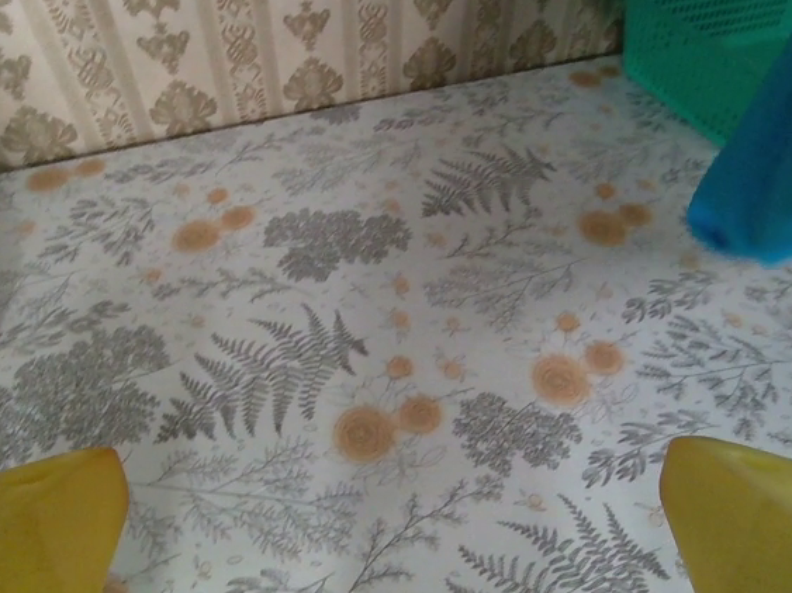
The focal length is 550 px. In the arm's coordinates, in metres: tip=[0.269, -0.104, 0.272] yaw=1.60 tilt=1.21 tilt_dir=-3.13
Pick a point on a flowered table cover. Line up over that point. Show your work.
Flowered table cover: at (391, 347)
Where the gripper would land: below the picture
Gap right in the picture ≈ 0.008 m
Gap up in the picture ≈ 0.203 m
Picture right, in the arm's axes = (cos(yaw), sin(yaw)) = (cos(1.60), sin(1.60)) = (-0.029, 1.000)
Picture up, in the arm's axes = (-sin(yaw), cos(yaw)) = (-1.000, -0.029)
Move = gap right · picture right + gap up · picture up = 0.008 · (-0.029, 1.000) + 0.203 · (-1.000, -0.029) = (-0.203, 0.002) m
New position = tip + move = (0.269, -0.104) + (-0.203, 0.002) = (0.066, -0.102) m
Length of the move = √((-0.203)² + 0.002²) = 0.203 m
Lined up before the move (within 0.02 m)? 0.203 ≥ 0.02, so no
